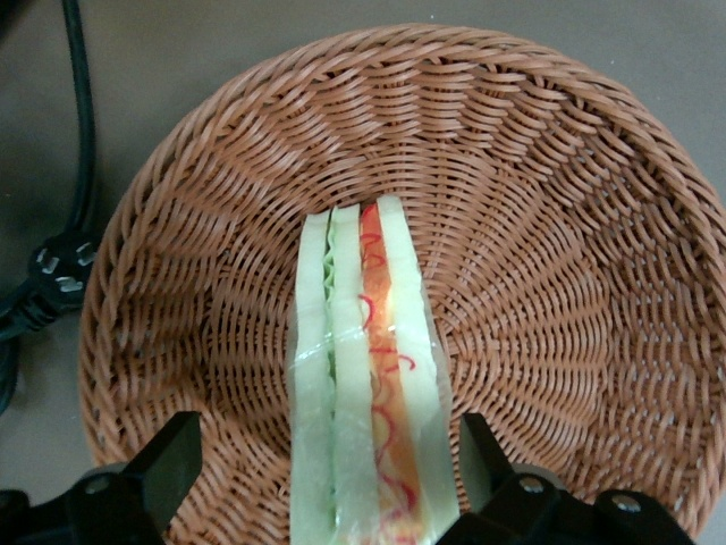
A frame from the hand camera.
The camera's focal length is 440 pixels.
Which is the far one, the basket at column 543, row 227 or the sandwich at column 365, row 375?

the basket

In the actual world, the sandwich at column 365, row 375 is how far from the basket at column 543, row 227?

0.136m

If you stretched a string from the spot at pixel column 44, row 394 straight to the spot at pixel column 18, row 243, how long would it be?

0.081m

